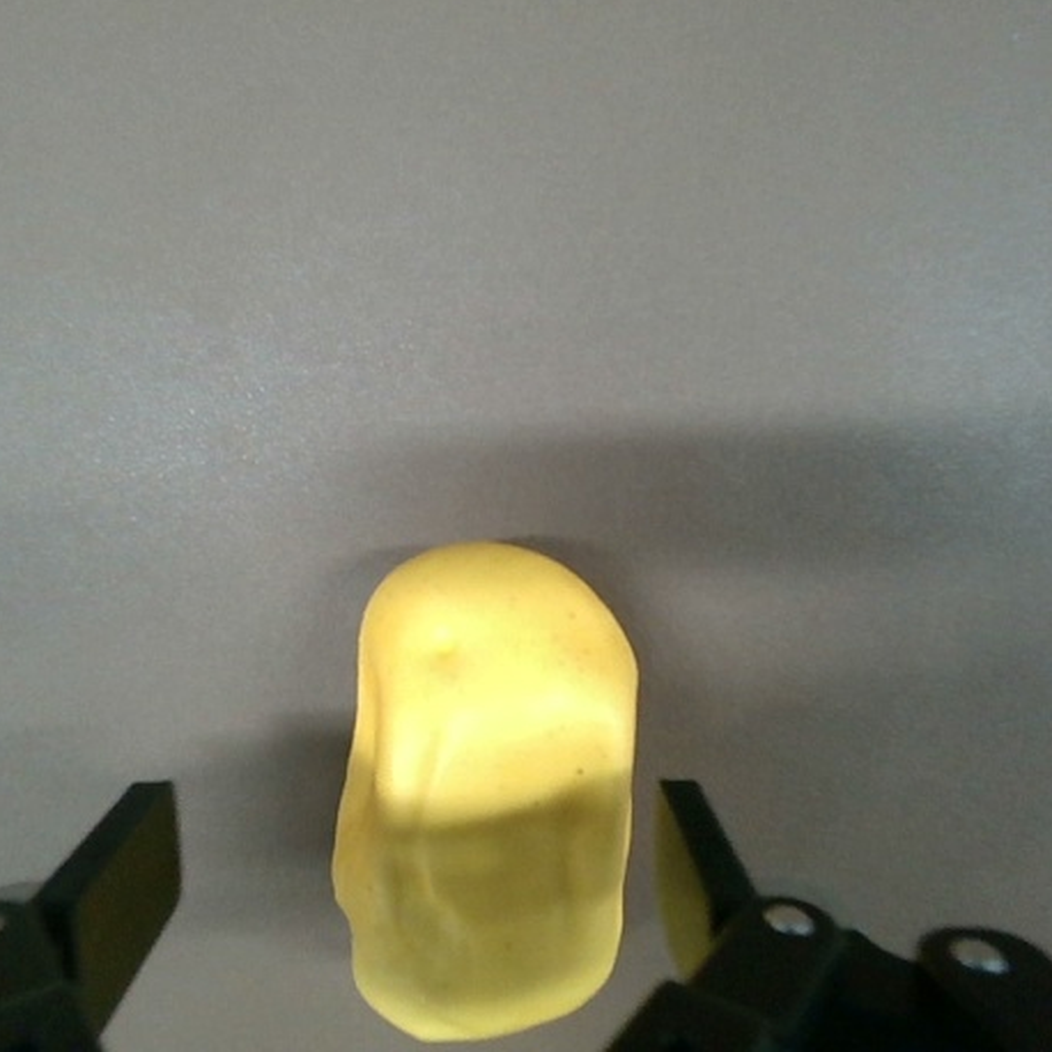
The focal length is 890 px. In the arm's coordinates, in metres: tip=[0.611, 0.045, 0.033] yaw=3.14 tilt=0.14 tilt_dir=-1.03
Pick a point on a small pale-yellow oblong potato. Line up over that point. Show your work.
Small pale-yellow oblong potato: pixel (483, 811)
Where the gripper would land: (417, 847)
Offset right in the image: about 0.013 m
Offset up in the image: about 0.012 m
Image right, in the arm's axes = (cos(yaw), sin(yaw)) = (cos(3.14), sin(3.14)) = (-1.000, 0.002)
Image up, in the arm's axes = (-sin(yaw), cos(yaw)) = (-0.002, -1.000)
Move = offset right * image right + offset up * image up = 0.013 * (-1.000, 0.002) + 0.012 * (-0.002, -1.000) = (-0.013, -0.012) m
New position = tip + move = (0.611, 0.045) + (-0.013, -0.012) = (0.598, 0.033) m
Length of the move = sqrt((-0.013)^2 + (-0.012)^2) = 0.018 m
Lined up before moving (within 0.02 m)? 0.018 < 0.02, so yes
